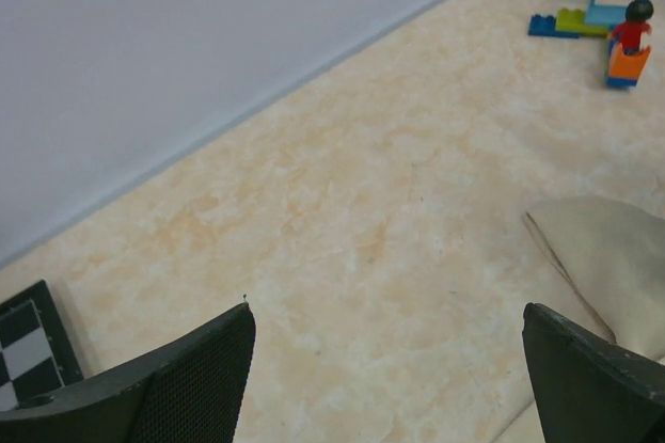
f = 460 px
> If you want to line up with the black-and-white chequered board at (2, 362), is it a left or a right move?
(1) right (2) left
2
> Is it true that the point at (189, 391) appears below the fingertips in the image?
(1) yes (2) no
1
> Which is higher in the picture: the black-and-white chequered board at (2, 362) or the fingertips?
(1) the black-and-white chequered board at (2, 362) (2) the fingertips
2
